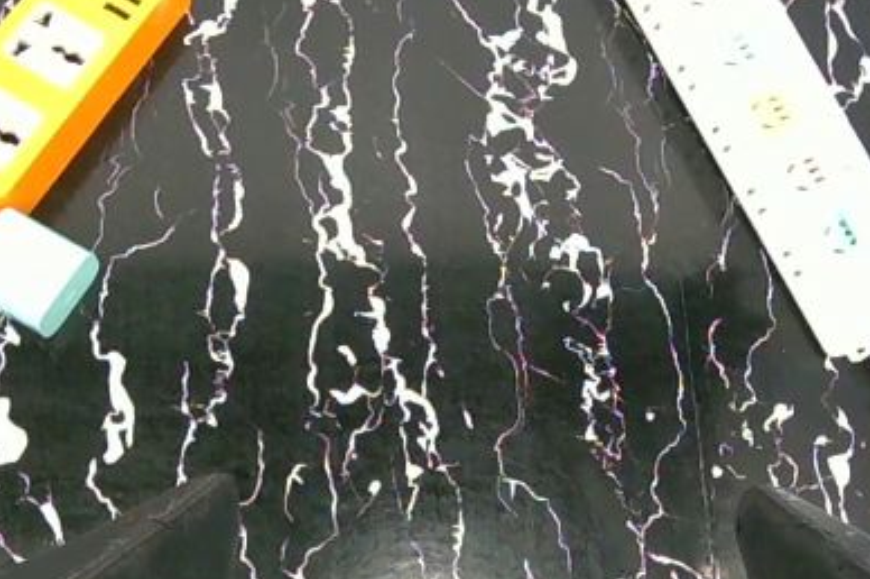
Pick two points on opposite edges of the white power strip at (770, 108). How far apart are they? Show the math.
Real span ≈ 8.0 cm
Edges: (708, 144), (823, 79)
Apparent span = √((823 - 708)² + (144 - 79)²) = 132 px
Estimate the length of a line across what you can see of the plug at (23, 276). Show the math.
Real span ≈ 4.2 cm
Edges: (3, 311), (50, 229)
Apparent span = √((50 - 3)² + (311 - 229)²) = 95 px
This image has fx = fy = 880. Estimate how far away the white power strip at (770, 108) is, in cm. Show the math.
Distance = focal length · real span / apparent span = 880 · 8.0 / 132 = 53.3 cm
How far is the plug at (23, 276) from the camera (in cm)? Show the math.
Distance = focal length · real span / apparent span = 880 · 4.2 / 95 = 38.9 cm
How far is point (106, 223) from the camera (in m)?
0.423
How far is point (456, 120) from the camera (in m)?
0.485
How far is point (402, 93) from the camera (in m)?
0.480
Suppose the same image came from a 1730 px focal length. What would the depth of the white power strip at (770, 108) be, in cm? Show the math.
Distance = focal length · real span / apparent span = 1730 · 8.0 / 132 = 104.8 cm
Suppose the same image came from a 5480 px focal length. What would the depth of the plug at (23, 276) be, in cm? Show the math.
Distance = focal length · real span / apparent span = 5480 · 4.2 / 95 = 242.3 cm
